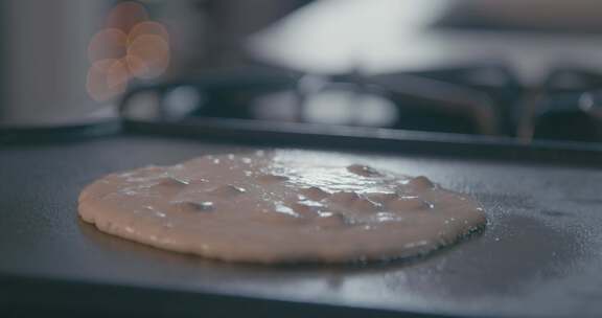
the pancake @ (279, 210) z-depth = 38.3 centimeters
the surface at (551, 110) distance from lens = 50.3 centimeters
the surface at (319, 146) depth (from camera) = 45.9 centimeters
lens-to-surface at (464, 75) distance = 57.3 centimeters
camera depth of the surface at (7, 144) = 45.1 centimeters
